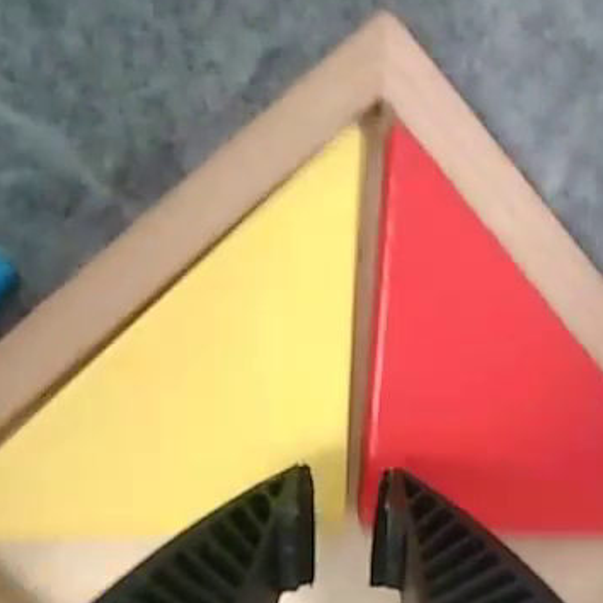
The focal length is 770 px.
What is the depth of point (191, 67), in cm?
12.8
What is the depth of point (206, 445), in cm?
13.2
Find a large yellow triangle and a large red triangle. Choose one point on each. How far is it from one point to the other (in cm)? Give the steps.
Large yellow triangle: pixel (223, 389), depth ≈ 13.1 cm
Large red triangle: pixel (493, 404), depth ≈ 13.3 cm
Gap across the image ≈ 4.6 cm
Depth gap = 13.3 - 13.1 = 0.2 cm
Total distance = √(gap across the image² + depth gap²) = √(4.6² + 0.2²) = 4.6 cm
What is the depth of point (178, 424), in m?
0.131
